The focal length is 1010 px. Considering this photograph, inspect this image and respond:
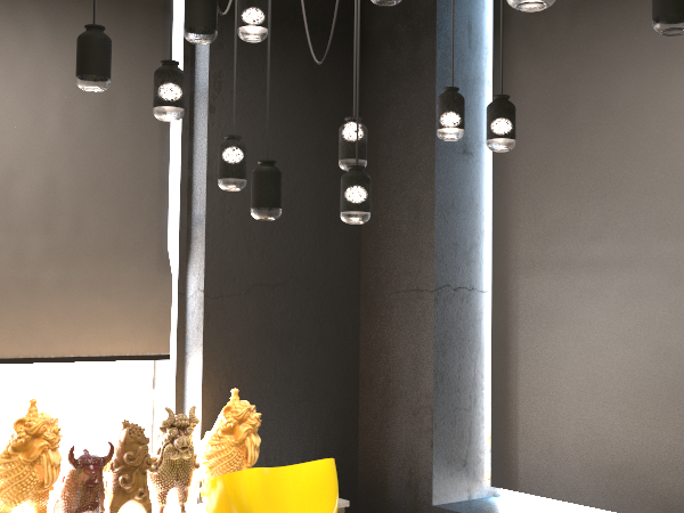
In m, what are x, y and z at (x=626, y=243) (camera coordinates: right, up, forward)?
(1.48, 0.07, 5.22)

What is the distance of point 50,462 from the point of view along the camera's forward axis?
4.56 meters

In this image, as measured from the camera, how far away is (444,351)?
19.0 feet

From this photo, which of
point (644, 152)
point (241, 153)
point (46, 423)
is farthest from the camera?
point (644, 152)

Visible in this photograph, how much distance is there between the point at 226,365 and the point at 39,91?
180cm

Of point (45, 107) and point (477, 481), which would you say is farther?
point (477, 481)

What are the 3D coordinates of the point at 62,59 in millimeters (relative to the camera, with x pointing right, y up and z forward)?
(-1495, 1052, 5398)

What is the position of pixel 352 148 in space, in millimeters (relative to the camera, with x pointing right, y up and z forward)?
(47, 463, 4323)

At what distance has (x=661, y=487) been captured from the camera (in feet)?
16.4

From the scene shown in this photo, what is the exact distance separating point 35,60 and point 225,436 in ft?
7.21

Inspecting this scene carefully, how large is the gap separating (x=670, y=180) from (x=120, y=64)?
301cm

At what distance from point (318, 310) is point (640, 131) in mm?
2149

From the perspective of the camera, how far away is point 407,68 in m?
6.02

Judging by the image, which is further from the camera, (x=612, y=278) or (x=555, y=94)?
(x=555, y=94)

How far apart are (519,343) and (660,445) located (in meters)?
1.06

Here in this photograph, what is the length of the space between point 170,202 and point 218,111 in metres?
0.61

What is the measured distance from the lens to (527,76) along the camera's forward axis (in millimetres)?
5818

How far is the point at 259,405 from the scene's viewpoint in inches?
229

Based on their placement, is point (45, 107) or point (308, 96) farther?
point (308, 96)

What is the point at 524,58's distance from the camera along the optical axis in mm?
5836

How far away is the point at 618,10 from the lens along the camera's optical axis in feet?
17.4

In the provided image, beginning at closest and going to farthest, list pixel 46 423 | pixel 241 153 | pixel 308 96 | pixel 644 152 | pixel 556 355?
pixel 241 153 < pixel 46 423 < pixel 644 152 < pixel 556 355 < pixel 308 96

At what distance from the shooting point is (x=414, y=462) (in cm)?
583
